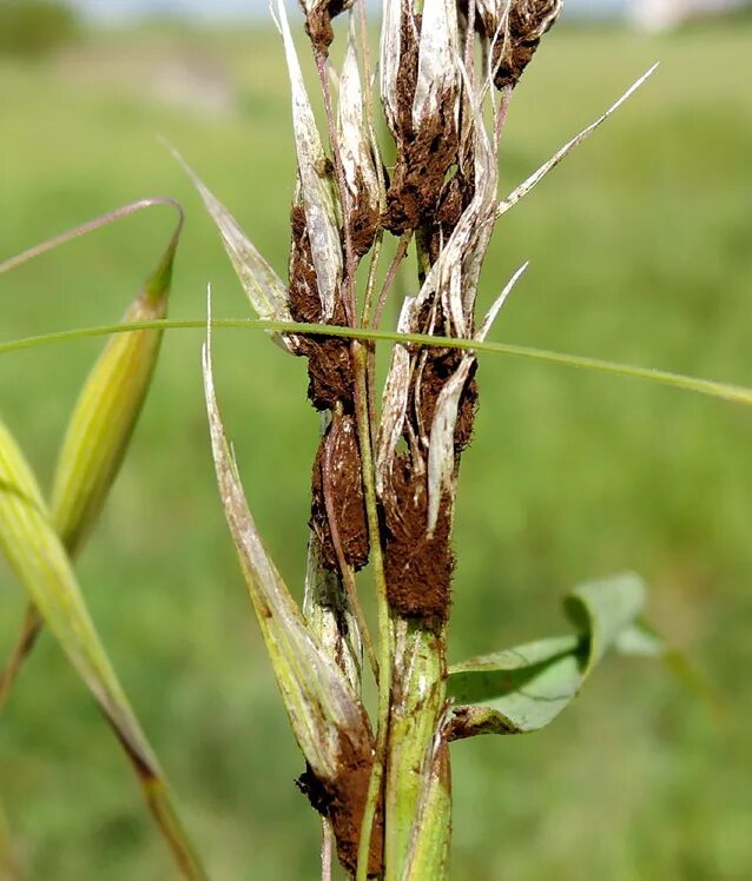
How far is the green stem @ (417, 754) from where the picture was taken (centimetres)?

About 8.2 cm

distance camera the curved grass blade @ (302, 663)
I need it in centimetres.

About 8.3 cm

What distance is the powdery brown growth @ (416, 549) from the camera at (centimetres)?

About 8.0 cm

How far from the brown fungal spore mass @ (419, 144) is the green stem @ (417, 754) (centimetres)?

About 3.4 cm

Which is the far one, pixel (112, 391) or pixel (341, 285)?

Pixel (112, 391)

